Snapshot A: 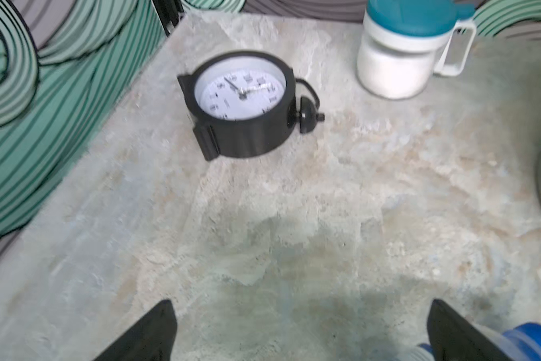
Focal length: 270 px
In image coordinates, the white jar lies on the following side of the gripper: right.
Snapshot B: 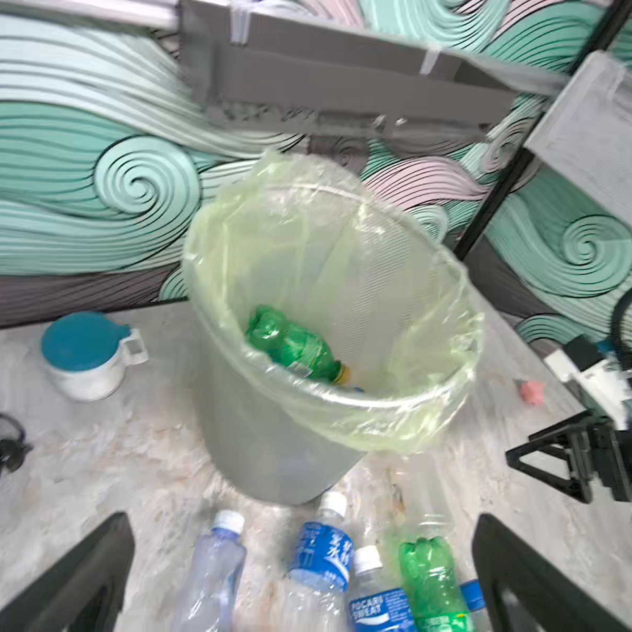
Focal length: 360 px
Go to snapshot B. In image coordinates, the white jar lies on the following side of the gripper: left.
